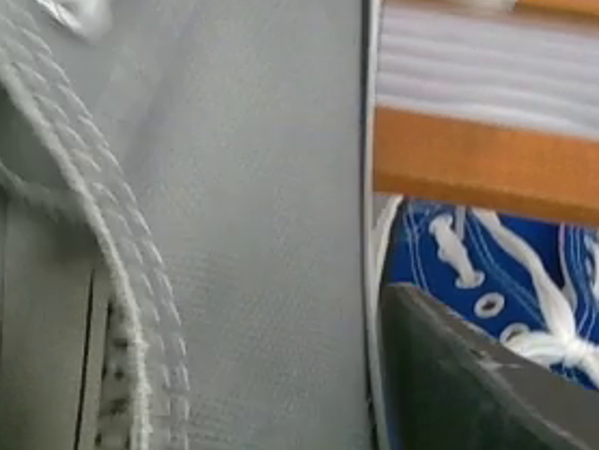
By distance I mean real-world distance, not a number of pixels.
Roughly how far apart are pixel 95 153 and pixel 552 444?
58 mm

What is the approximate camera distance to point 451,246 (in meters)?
0.292

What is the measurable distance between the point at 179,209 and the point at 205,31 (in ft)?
0.085

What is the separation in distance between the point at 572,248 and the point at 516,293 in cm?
3.0

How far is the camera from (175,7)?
11.1cm

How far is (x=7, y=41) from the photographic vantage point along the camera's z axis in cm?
9.4

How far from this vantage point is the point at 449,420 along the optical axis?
0.115 meters

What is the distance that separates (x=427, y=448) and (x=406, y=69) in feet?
0.420

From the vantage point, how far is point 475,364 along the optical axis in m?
0.108

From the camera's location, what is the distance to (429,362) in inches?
4.87

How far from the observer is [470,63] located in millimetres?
237

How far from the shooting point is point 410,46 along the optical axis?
0.237 metres

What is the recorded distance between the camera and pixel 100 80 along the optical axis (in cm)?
10.1

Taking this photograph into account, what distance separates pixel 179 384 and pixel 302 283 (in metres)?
0.027

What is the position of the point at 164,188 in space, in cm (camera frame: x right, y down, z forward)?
(-1.7, -0.5, 10.4)

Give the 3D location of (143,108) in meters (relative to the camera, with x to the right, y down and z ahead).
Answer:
(-0.020, -0.015, 0.105)

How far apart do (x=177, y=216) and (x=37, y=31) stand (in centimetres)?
2.8

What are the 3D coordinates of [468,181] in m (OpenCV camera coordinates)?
(0.037, -0.010, 0.194)
